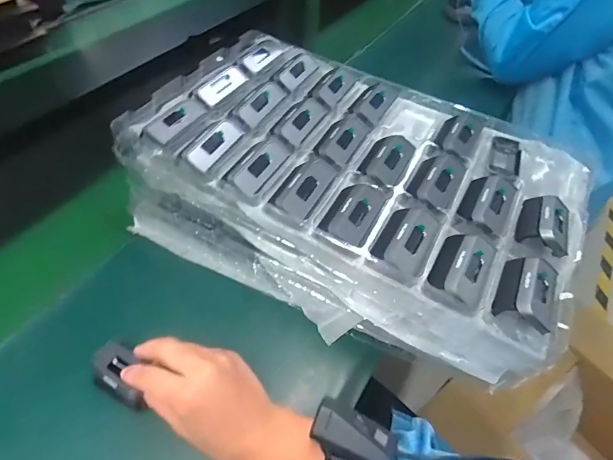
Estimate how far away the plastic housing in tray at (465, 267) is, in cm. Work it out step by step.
Edges: (479, 235), (450, 296)
Physical size ≈ 6.4 cm
Size in the image = √((479 − 450)² + (296 − 235)²) = 68 px
Focal length ≈ 400 px
Depth = focal length × physical size ÷ size in the image = 400 × 6.4 ÷ 68 = 37.6 cm
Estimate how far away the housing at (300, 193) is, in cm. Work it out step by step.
Edges: (323, 160), (286, 213)
Physical size ≈ 6.8 cm
Size in the image = √((323 − 286)² + (213 − 160)²) = 65 px
Depth = focal length × physical size ÷ size in the image = 400 × 6.8 ÷ 65 = 41.8 cm
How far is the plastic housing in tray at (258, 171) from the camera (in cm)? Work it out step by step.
Edges: (238, 188), (283, 144)
Physical size ≈ 6.9 cm
Size in the image = √((283 − 238)² + (188 − 144)²) = 63 px
Depth = focal length × physical size ÷ size in the image = 400 × 6.9 ÷ 63 = 43.8 cm
